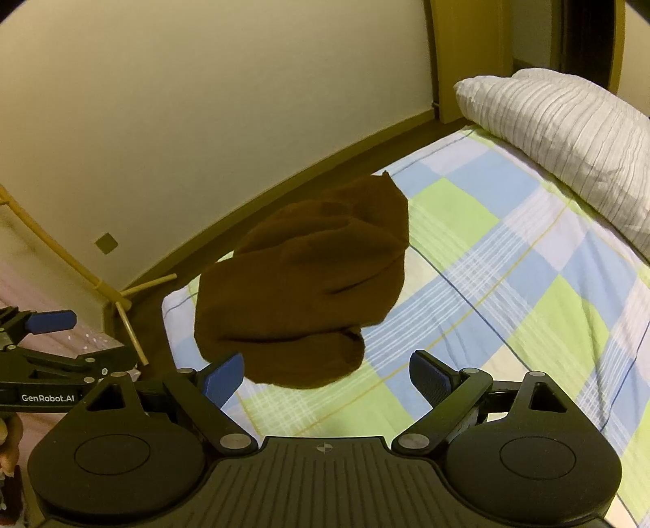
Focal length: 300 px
Q: Which is closer to where the photo was taken from, the yellow wooden stand at <118, 301> or the checked bed at <504, 260>?
A: the checked bed
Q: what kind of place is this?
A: it's a bedroom, with a bed beside a plain wall.
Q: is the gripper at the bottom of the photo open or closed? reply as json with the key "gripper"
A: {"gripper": "open"}
Q: What is the distance between the yellow wooden stand at <118, 301> and the white striped pillow at <565, 134>, measured point to point?
A: about 158.1 centimetres
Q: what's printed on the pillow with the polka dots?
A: the pillow has stripes, not polka dots
